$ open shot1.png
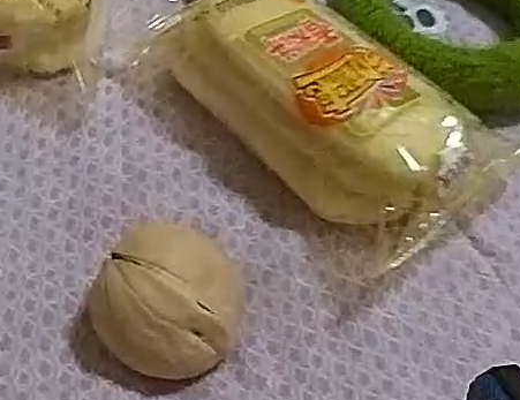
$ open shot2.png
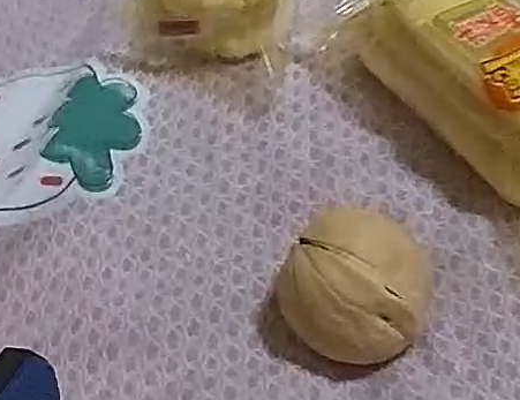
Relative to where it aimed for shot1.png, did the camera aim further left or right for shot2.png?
left
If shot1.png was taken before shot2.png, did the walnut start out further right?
no
